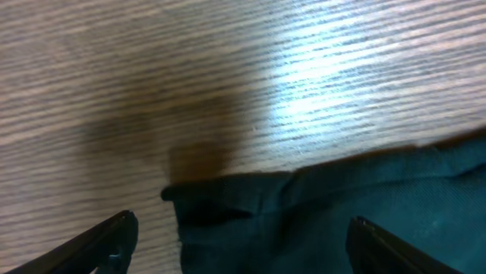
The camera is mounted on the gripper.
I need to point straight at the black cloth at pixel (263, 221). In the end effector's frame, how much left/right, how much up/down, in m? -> Go 0.01 metres to the right and 0.02 metres down.
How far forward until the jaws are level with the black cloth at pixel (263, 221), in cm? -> Estimated 2 centimetres.
